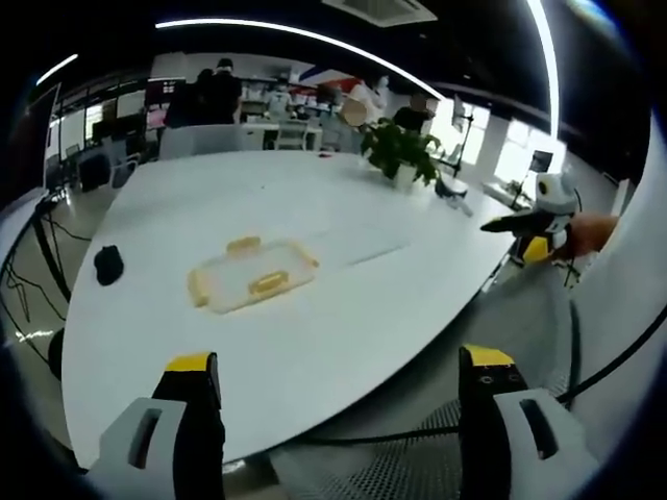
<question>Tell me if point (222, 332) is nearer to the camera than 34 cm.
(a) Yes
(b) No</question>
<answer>a</answer>
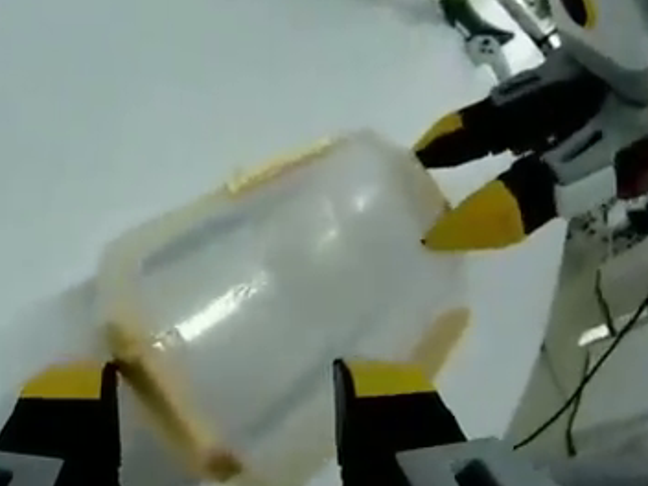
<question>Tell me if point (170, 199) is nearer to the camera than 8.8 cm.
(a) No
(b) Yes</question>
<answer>a</answer>
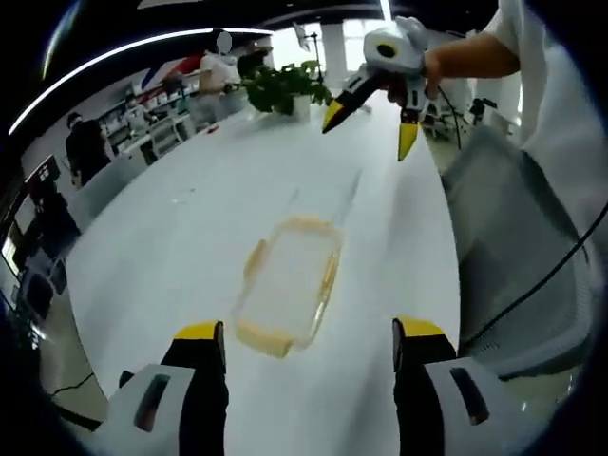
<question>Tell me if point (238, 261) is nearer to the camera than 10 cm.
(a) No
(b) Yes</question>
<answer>a</answer>
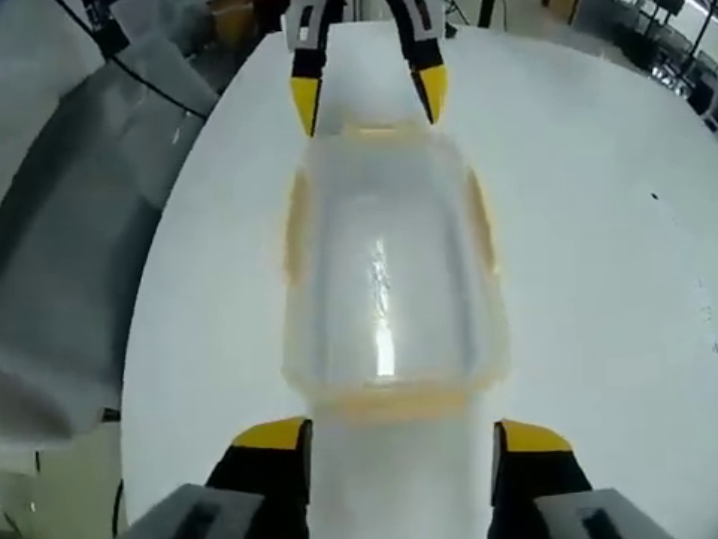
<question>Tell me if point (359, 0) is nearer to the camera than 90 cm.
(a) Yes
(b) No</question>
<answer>b</answer>
